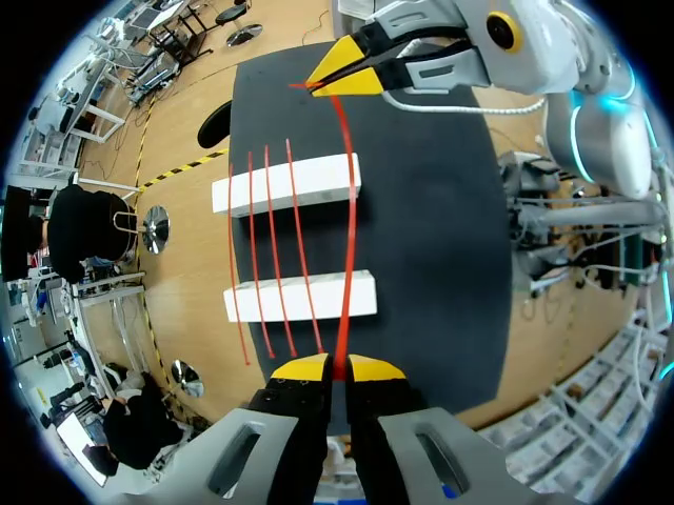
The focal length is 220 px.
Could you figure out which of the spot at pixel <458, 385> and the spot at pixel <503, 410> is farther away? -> the spot at pixel <503, 410>
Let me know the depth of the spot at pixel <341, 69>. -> 10.9cm
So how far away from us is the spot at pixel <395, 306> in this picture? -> 48.4cm
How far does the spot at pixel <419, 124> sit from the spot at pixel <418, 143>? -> 5.7cm
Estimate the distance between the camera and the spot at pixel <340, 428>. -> 51.3cm
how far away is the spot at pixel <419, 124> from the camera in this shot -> 44.8cm
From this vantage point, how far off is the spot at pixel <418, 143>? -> 45.3cm
